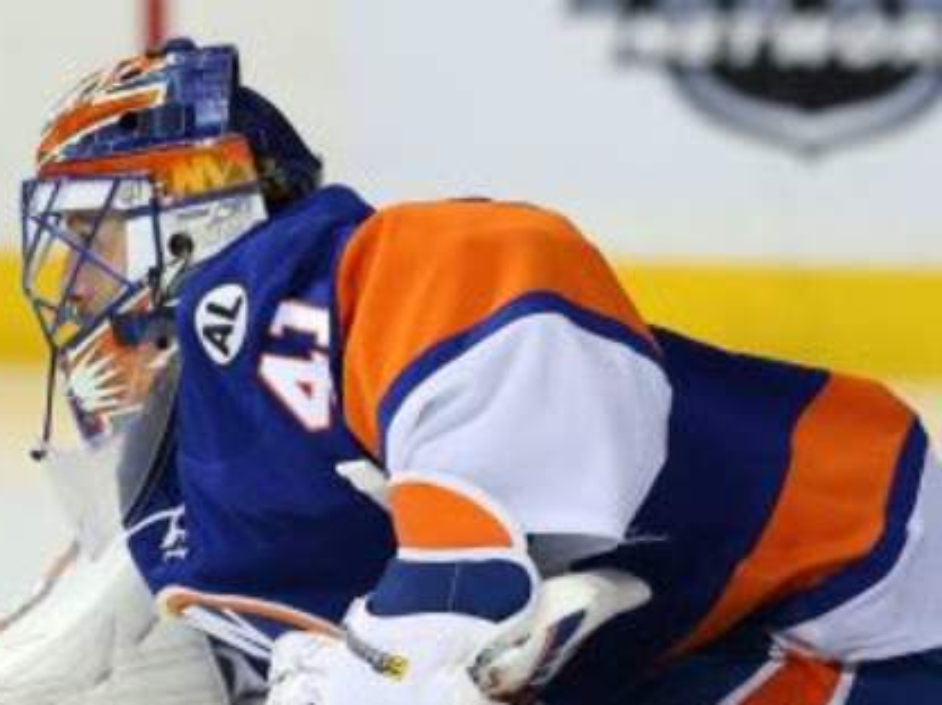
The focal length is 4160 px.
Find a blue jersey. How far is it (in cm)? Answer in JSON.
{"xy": [501, 438], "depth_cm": 284.5}
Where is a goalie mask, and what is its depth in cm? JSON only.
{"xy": [143, 239], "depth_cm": 329.9}
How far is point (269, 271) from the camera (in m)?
3.07
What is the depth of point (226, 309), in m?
3.09
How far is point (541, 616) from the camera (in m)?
2.85
